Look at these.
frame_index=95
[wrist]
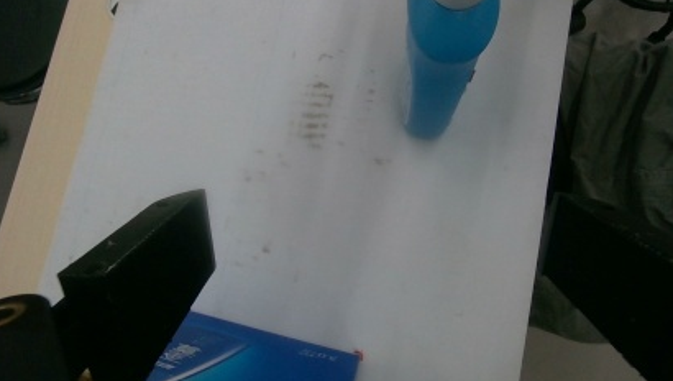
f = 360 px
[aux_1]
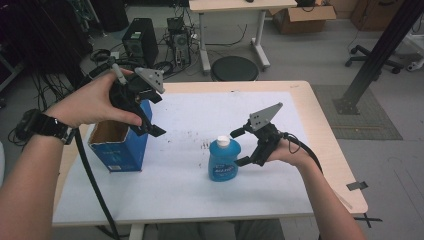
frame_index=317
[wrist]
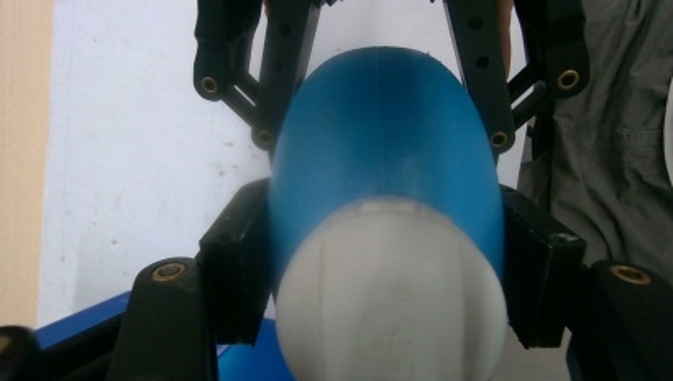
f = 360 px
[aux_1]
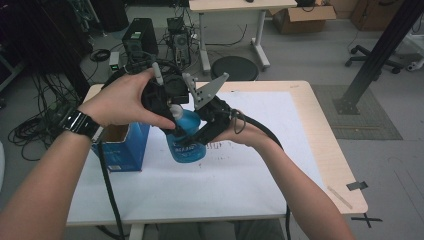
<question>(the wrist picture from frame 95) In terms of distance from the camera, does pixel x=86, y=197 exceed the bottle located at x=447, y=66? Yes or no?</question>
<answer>Yes</answer>
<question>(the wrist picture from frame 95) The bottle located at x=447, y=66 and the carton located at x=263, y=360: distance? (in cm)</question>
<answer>25.0 centimetres</answer>
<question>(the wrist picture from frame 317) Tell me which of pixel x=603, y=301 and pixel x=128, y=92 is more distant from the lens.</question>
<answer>Pixel x=128, y=92</answer>
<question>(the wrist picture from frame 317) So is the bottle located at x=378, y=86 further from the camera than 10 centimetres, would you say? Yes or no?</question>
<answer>No</answer>
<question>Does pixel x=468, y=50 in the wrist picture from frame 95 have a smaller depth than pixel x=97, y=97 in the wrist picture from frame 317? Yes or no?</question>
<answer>Yes</answer>
